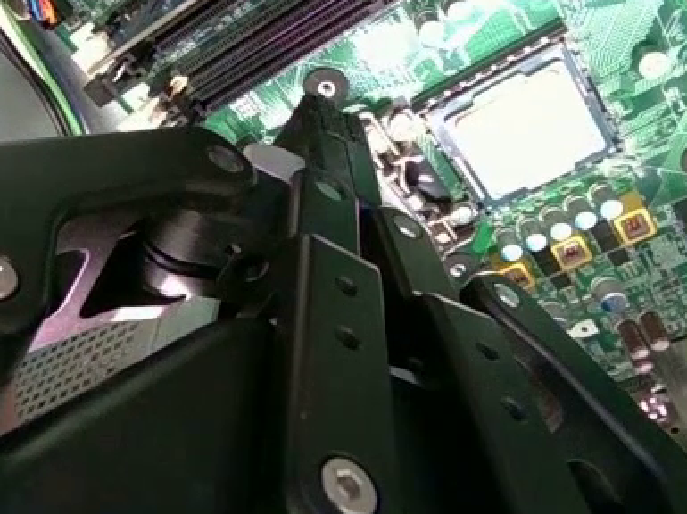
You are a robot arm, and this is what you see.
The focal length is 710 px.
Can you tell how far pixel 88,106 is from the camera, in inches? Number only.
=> 8
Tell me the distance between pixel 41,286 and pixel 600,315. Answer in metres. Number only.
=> 0.21
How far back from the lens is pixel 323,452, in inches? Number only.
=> 3
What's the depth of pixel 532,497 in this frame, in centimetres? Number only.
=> 8
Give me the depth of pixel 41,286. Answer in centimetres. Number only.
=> 7
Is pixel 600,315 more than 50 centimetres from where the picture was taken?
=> No
